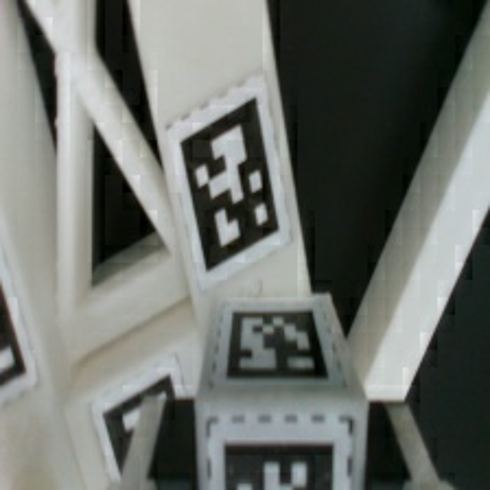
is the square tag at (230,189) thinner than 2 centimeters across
nope
